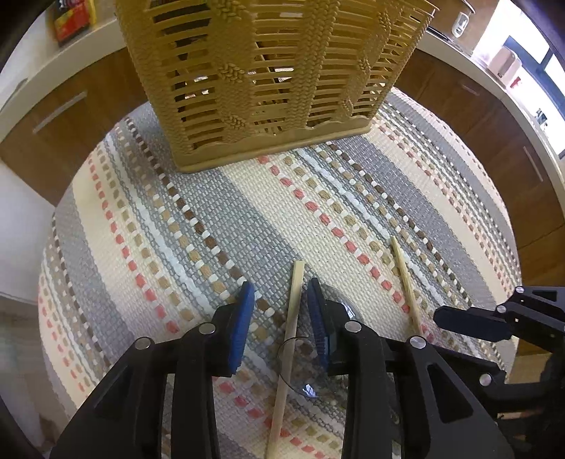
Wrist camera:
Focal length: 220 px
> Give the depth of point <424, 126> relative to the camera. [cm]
Approximately 20.7cm.
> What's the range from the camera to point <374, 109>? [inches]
Roughly 6.2in from the viewpoint.
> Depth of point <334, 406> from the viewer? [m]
Approximately 0.110m.
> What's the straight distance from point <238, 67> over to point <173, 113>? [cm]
My estimate is 4.5cm.
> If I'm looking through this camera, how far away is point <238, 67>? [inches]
Somewhere near 3.4in.
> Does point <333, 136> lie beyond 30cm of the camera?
nope
